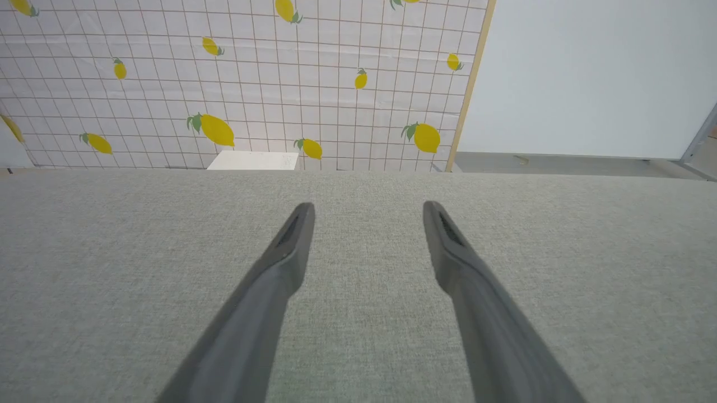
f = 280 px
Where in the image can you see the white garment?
not in the image
